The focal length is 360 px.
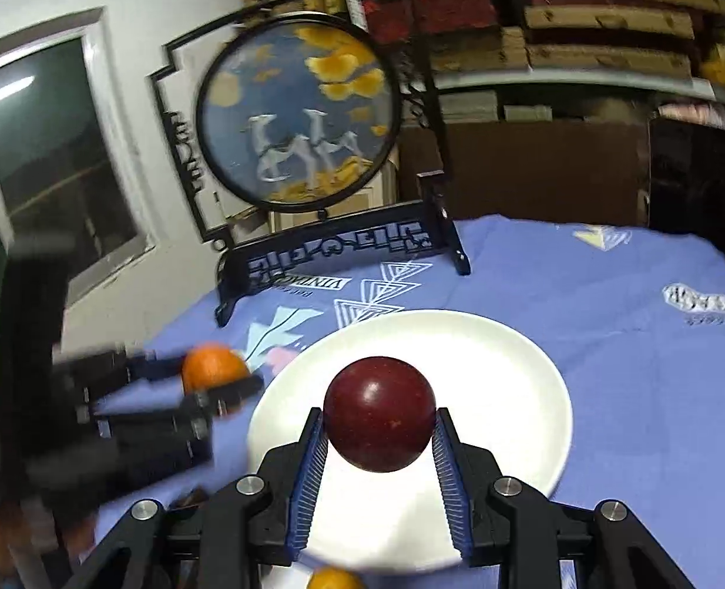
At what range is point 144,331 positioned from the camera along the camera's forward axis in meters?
1.259

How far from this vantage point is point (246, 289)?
1.960ft

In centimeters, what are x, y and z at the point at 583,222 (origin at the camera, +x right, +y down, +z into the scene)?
(69.0, -24.2, 97.6)

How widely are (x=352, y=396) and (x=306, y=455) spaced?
24 millimetres

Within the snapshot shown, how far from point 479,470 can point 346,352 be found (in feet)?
0.941

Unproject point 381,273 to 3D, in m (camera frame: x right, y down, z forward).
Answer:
(0.028, -0.031, 0.552)

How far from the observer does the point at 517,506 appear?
6.2 cm

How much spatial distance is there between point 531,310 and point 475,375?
0.130 meters

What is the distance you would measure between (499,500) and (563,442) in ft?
0.580

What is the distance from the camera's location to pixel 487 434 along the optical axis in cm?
25.3

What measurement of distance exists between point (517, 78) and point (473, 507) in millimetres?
1200

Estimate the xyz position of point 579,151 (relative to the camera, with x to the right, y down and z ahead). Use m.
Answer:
(0.642, -0.450, 0.890)

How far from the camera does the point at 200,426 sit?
0.135m

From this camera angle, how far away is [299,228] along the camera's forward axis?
546mm

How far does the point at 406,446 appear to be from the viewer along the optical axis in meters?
0.102

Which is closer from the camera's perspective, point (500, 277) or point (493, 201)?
point (500, 277)

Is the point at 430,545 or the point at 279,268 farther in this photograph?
the point at 279,268

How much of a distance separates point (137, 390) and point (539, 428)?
0.482 metres

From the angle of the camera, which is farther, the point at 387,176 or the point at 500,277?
the point at 387,176

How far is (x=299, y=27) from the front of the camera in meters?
0.400

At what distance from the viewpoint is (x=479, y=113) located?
3.504ft

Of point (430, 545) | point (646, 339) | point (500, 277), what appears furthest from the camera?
point (500, 277)

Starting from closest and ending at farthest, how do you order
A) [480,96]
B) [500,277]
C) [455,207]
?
[500,277] < [480,96] < [455,207]
